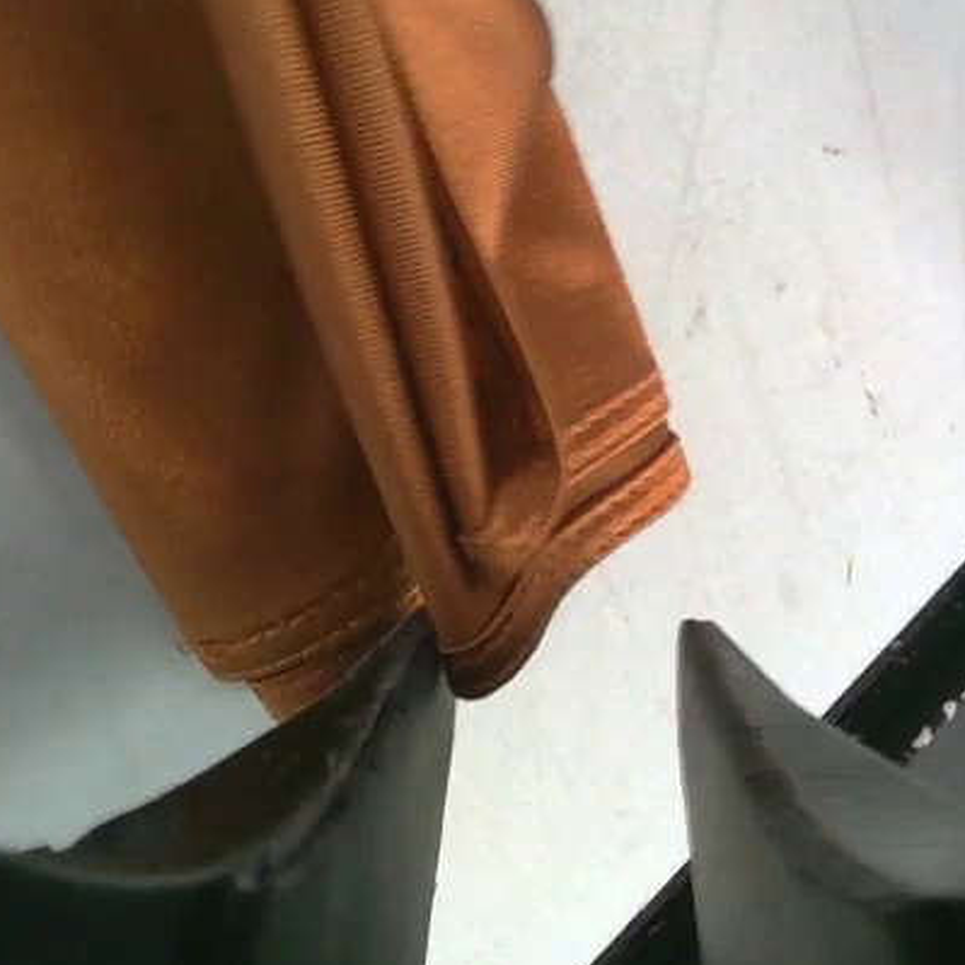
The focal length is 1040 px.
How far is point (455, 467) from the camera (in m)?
0.129
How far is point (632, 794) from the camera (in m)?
0.204
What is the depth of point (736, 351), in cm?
21.5
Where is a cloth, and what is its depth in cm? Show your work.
Pixel: (233, 334)
Edges: (29, 374), (549, 65)
Span in the image = √((549 - 29)² + (374 - 65)²) = 605 px
Physical span ≈ 8.1 cm
Depth = focal length · physical span / span in the image = 1040 · 8.1 / 605 = 13.9 cm
